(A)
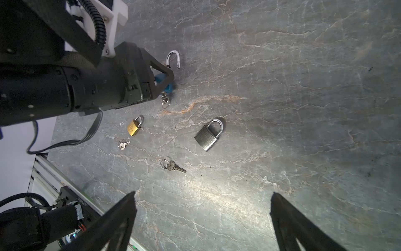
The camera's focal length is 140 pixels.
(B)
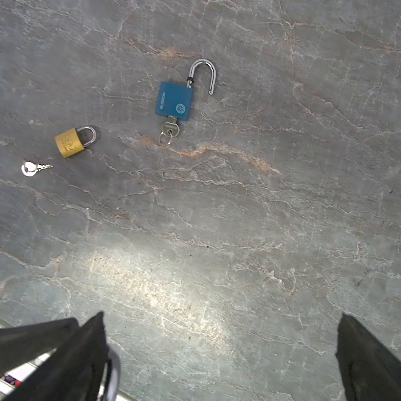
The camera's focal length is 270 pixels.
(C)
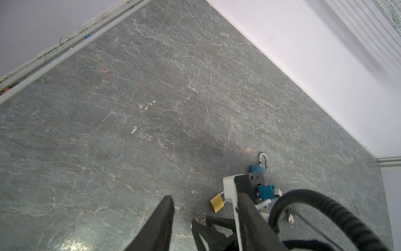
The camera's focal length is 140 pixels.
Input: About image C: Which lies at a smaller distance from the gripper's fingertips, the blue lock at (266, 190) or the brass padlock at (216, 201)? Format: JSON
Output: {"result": "blue lock"}
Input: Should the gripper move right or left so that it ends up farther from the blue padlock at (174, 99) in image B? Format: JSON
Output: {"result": "right"}
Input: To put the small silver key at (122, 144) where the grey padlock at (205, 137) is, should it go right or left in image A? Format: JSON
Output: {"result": "right"}
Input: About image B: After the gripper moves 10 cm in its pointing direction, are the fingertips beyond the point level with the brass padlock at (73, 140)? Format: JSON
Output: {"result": false}
